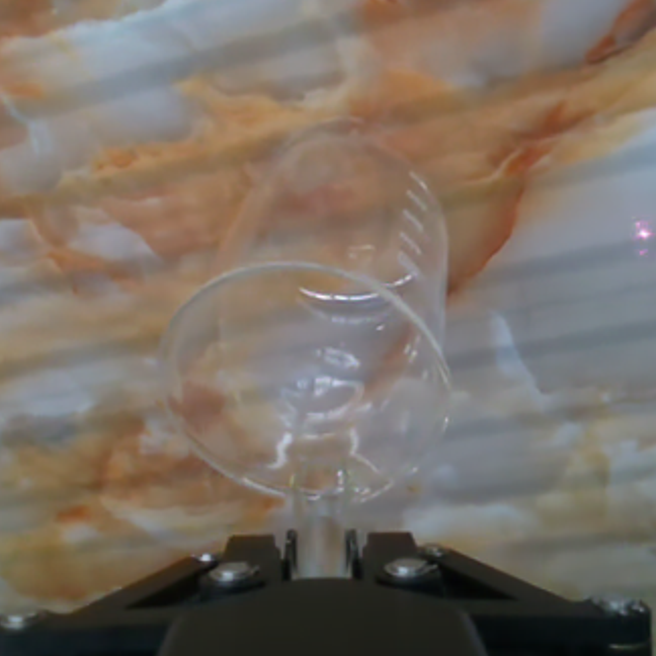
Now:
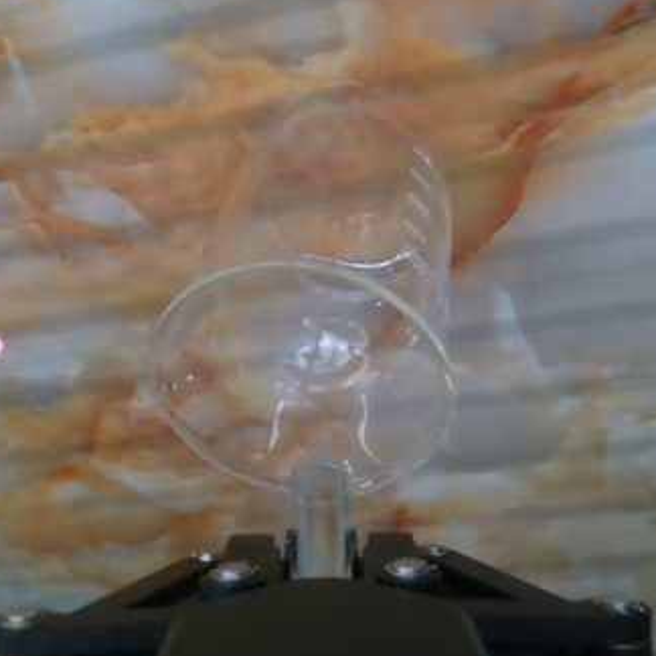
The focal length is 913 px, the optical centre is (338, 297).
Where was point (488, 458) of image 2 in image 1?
[492, 489]
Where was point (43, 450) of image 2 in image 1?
[54, 489]
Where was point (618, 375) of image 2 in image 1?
[616, 400]
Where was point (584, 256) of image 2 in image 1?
[576, 280]
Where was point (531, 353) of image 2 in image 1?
[530, 378]
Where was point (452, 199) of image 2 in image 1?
[447, 225]
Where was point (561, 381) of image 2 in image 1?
[560, 407]
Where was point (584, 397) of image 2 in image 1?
[583, 423]
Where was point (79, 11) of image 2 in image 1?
[95, 54]
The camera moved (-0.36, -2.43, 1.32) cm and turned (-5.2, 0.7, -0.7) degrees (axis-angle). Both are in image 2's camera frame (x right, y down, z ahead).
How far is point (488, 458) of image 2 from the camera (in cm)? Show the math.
In image 1: (492, 489)
Lens distortion: small
Corrected for the turn = (492, 489) rotated by (5.2, -0.7, 0.7) degrees = (477, 405)
Parallax in y = 405 - 458 = -53 px
Pixels from centre = 405 - 297 = 108 px
Depth = (focal length * move down - pixels from centre * move ahead) / parallax = (913 * (-2.43) - 108 * 1.32) / (-53) = (-2218.59 - 142.56) / (-53) = -2361.15 / (-53) = 44.6 cm
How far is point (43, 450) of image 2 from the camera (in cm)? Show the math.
In image 1: (54, 489)
Lens distortion: small
Corrected for the turn = (54, 489) rotated by (5.2, -0.7, 0.7) degrees = (44, 401)
Parallax in y = 401 - 450 = -49 px
Pixels from centre = 401 - 297 = 104 px
Depth = (focal length * move down - pixels from centre * move ahead) / parallax = (913 * (-2.43) - 104 * 1.32) / (-49) = (-2218.59 - 137.28) / (-49) = -2355.87 / (-49) = 48.1 cm
